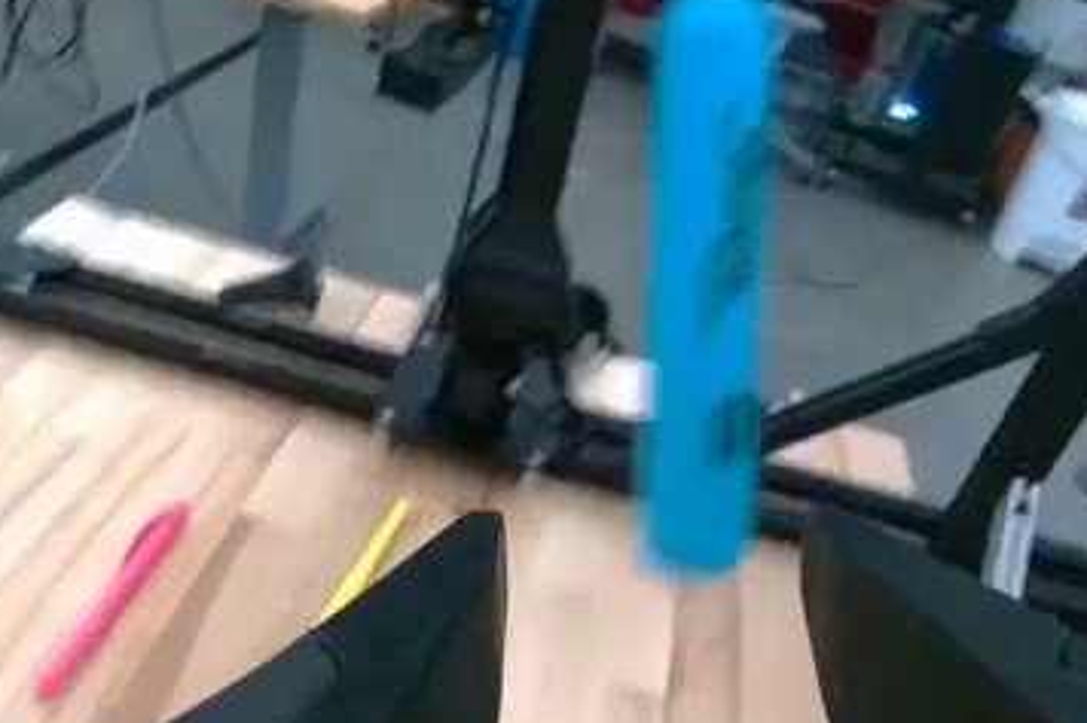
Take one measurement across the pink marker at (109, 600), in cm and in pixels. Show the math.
Physical size ≈ 14.0 cm
Endpoints: (37, 700), (183, 500)
Size in pixels = √((183 − 37)² + (700 − 500)²) = 248 px
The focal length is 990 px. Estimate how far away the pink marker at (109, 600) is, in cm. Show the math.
Depth = focal length × physical size ÷ size in pixels = 990 × 14.0 ÷ 248 = 55.9 cm
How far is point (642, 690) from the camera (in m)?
0.574
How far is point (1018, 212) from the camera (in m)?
3.584
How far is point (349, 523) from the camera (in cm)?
62.5
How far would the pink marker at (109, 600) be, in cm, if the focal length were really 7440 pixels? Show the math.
Depth = focal length × physical size ÷ size in pixels = 7440 × 14.0 ÷ 248 = 420.0 cm
